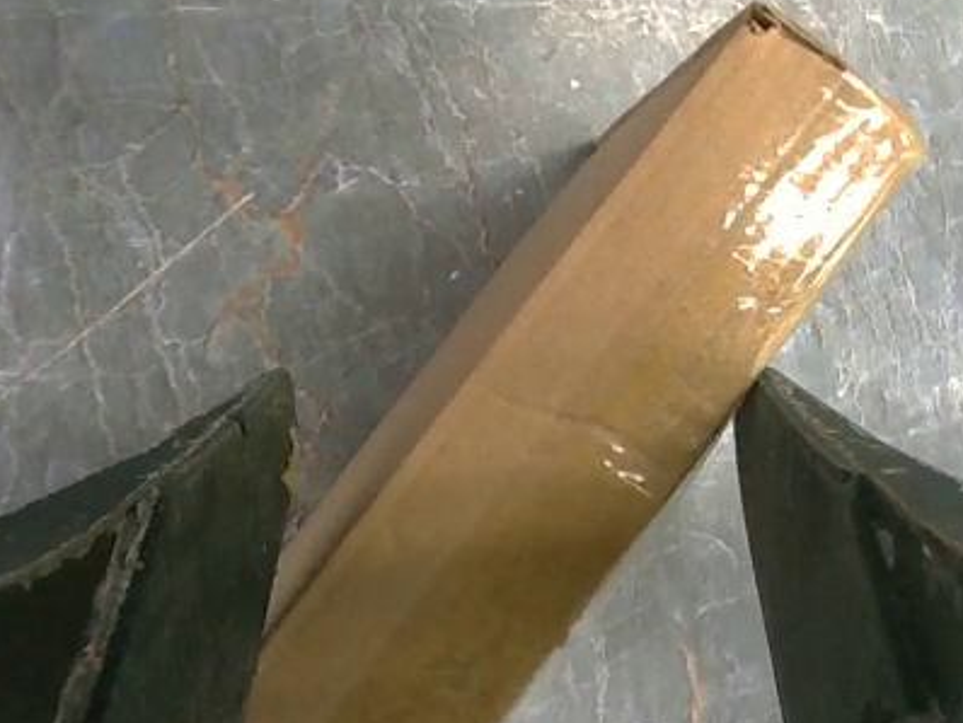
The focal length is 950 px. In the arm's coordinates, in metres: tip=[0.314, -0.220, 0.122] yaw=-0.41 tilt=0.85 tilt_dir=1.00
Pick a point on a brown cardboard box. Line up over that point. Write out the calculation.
Brown cardboard box: pixel (446, 567)
Going straight down, the gripper lands at: (513, 397)
Error right in the image ≈ -0.013 m
Error up in the image ≈ -0.021 m
Image right, in the arm's axes = (cos(yaw), sin(yaw)) = (cos(-0.41), sin(-0.41)) = (0.917, -0.399)
Image up, in the arm's axes = (-sin(yaw), cos(yaw)) = (0.399, 0.917)
Move = error right × image right + error up × image up = -0.013 × (0.917, -0.399) + (-0.021) × (0.399, 0.917) = (-0.020, -0.014) m
Target = tip + move = (0.314, -0.220) + (-0.020, -0.014) = (0.294, -0.234) m
Length of the move = √((-0.020)² + (-0.014)²) = 0.024 m
Lined up before the move (within 0.02 m)? 0.024 ≥ 0.02, so no
